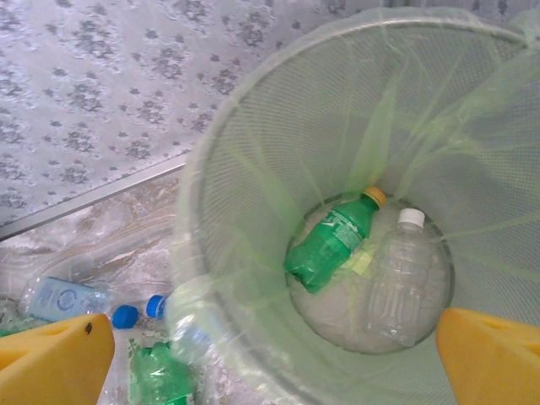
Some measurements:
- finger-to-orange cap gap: 0.372 metres
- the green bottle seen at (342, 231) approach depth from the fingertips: 0.290 metres
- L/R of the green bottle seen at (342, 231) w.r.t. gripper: right
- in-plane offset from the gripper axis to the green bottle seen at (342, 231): right 0.089 metres and down 0.137 metres
